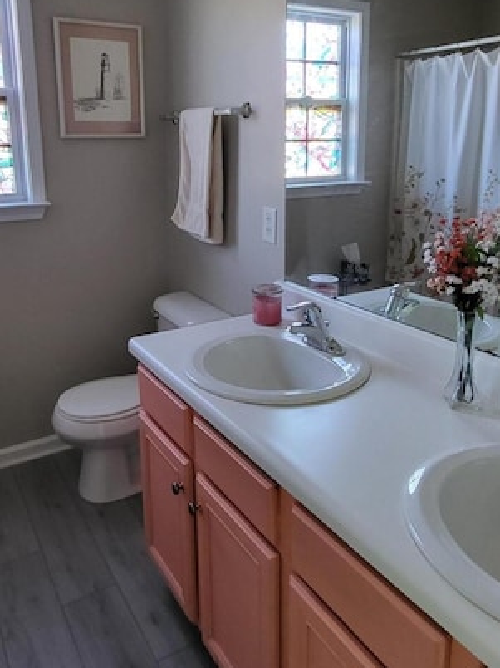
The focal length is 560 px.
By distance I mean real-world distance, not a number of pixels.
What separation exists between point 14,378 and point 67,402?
1.31 feet

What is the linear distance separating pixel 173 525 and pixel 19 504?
3.24 feet

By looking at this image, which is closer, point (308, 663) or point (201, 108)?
point (308, 663)

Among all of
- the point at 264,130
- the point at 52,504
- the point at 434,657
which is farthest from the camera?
the point at 52,504

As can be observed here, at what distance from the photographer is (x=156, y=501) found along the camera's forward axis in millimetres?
1755

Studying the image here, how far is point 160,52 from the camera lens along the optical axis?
7.90ft

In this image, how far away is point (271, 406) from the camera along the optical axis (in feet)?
4.27

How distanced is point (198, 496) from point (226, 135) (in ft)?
4.34

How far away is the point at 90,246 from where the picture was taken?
251cm

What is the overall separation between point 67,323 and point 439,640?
6.86 feet

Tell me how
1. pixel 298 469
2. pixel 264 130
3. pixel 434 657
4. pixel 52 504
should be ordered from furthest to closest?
pixel 52 504 > pixel 264 130 > pixel 298 469 > pixel 434 657

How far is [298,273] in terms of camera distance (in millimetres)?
1887

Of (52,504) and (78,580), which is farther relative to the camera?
(52,504)

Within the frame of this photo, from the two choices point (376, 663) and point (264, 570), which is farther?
point (264, 570)

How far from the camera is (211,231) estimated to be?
2.20 meters

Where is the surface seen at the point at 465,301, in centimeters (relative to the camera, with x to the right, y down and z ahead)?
(44, -8, 118)

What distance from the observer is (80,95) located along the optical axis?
2267 millimetres

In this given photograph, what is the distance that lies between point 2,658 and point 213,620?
2.16 ft

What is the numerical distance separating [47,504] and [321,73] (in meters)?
1.94

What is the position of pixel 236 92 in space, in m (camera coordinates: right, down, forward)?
(-0.05, -0.91, 1.98)

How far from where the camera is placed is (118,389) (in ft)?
7.77

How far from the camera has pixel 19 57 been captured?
209 centimetres

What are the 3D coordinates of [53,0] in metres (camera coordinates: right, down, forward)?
(-0.82, -1.39, 2.10)
